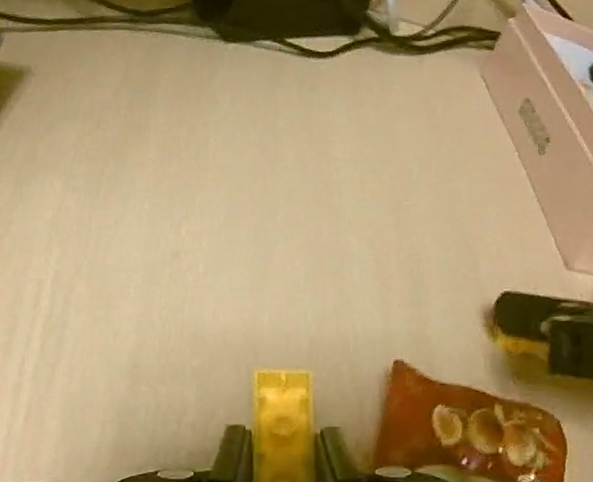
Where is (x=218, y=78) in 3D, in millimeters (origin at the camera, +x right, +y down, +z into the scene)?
(-44, -93, 371)

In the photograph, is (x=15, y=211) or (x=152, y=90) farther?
(x=152, y=90)

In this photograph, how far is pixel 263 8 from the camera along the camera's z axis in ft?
1.339

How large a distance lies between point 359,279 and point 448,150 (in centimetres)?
13.5

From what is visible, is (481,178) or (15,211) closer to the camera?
(15,211)

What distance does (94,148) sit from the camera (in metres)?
0.303

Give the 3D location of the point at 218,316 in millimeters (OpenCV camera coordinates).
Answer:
(-30, 29, 257)

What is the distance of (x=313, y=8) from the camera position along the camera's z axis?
42.5 centimetres

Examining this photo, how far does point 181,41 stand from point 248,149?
103 millimetres

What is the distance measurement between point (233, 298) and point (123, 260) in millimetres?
47

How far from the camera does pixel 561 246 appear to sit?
1.165ft

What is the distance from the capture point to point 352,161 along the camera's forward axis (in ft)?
1.154

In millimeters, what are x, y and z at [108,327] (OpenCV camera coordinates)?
(-70, 31, 239)

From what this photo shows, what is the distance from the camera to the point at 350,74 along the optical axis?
16.40 inches

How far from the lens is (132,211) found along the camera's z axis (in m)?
0.282

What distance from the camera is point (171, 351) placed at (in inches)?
9.47

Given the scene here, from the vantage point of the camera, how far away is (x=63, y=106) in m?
0.317

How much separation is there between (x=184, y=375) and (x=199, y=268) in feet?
0.171

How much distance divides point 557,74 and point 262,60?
183mm

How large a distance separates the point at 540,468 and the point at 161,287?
0.164 metres

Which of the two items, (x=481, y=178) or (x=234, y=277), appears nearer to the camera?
(x=234, y=277)
